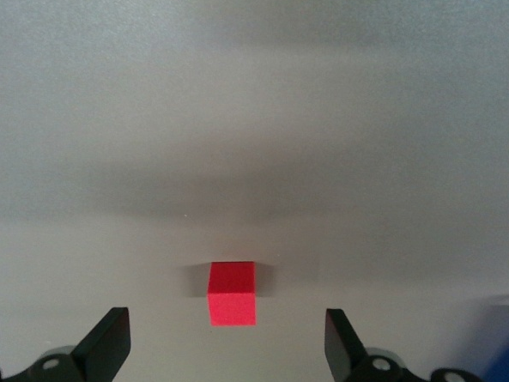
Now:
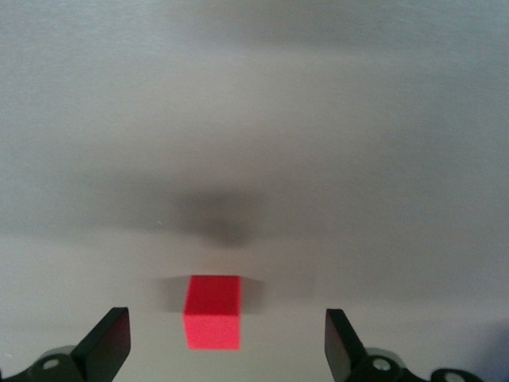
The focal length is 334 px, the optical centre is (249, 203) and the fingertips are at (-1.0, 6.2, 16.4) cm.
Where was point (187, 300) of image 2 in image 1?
[209, 283]
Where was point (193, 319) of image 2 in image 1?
[215, 299]
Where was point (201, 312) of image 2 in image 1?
[222, 292]
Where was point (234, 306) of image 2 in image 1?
[250, 286]
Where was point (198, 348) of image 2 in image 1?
[220, 324]
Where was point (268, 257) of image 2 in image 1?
[278, 243]
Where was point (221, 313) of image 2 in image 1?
[239, 293]
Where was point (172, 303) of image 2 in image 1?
[196, 287]
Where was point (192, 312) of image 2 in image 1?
[214, 292]
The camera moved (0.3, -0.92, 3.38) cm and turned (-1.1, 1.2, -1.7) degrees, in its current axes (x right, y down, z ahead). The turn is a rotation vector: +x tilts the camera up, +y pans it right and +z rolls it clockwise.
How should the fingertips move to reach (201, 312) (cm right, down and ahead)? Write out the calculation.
Match in image 1: (222, 292)
Lens distortion: small
With the camera's turn undone = (222, 292) rotated by (1.1, -1.2, 1.7) degrees = (213, 284)
Disparity in y = 284 - 312 = -28 px
Pixels from centre = 284 - 203 = 81 px
Depth = (focal length * move down - pixels from centre * move ahead) / disparity = (334 * (-0.92) - 81 * 3.38) / (-28) = (-307.28 - 273.78) / (-28) = -581.06 / (-28) = 20.8 cm
Right of the camera = (x - centre x) * depth / focal length = (201 - 249) * 20.8 / 334 = -3.0 cm
Down from the camera = (y - centre y) * depth / focal length = (312 - 203) * 20.8 / 334 = 6.8 cm
Offset = (right, down, depth) - fingertips = (-3.0, 6.8, 20.8) - (-1.0, 6.2, 16.4) = (-2.0, 0.6, 4.4) cm
Between the fingers? no
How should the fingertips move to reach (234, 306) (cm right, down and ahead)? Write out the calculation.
Match in image 1: (250, 286)
Lens distortion: small
With the camera's turn undone = (250, 286) rotated by (1.1, -1.2, 1.7) degrees = (241, 279)
Disparity in y = 279 - 306 = -27 px
Pixels from centre = 279 - 203 = 76 px
Depth = (focal length * move down - pixels from centre * move ahead) / disparity = (334 * (-0.92) - 76 * 3.38) / (-27) = (-307.28 - 256.88) / (-27) = -564.16 / (-27) = 20.9 cm
Right of the camera = (x - centre x) * depth / focal length = (234 - 249) * 20.9 / 334 = -0.9 cm
Down from the camera = (y - centre y) * depth / focal length = (306 - 203) * 20.9 / 334 = 6.4 cm
Offset = (right, down, depth) - fingertips = (-0.9, 6.4, 20.9) - (-1.0, 6.2, 16.4) = (0.1, 0.2, 4.5) cm
Between the fingers? no
